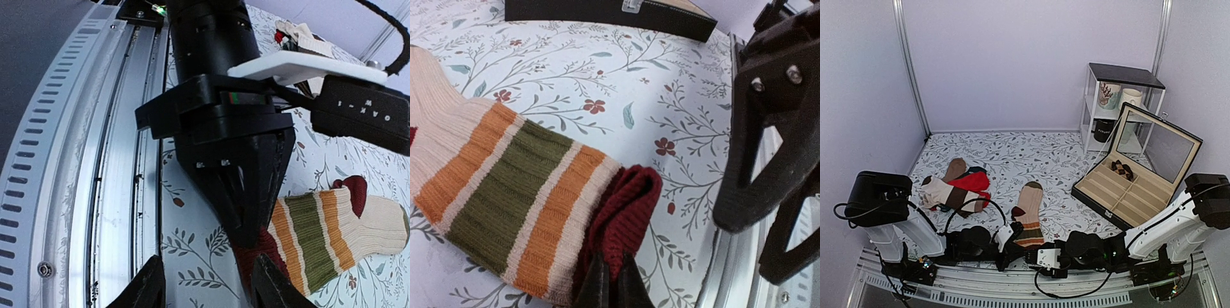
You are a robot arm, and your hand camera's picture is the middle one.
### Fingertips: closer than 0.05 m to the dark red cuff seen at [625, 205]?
yes

